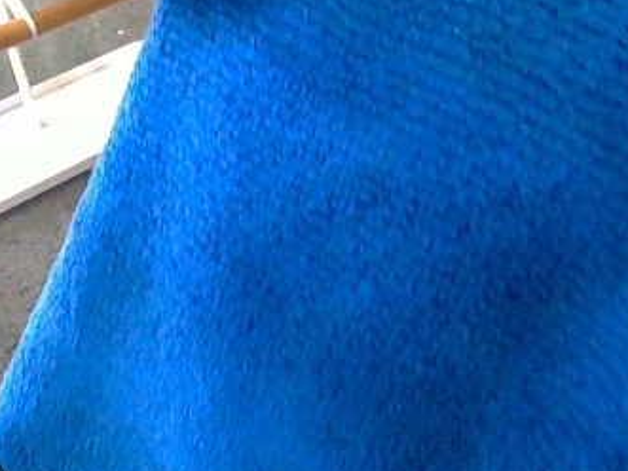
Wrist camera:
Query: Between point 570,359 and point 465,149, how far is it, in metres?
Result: around 0.024 m
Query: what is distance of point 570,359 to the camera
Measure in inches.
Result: around 3.0 in
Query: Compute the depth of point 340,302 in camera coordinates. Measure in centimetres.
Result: around 8.8 cm
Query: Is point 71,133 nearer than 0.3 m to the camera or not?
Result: no
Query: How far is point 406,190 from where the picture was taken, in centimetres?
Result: around 8.2 cm
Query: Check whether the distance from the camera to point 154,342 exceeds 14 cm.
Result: no
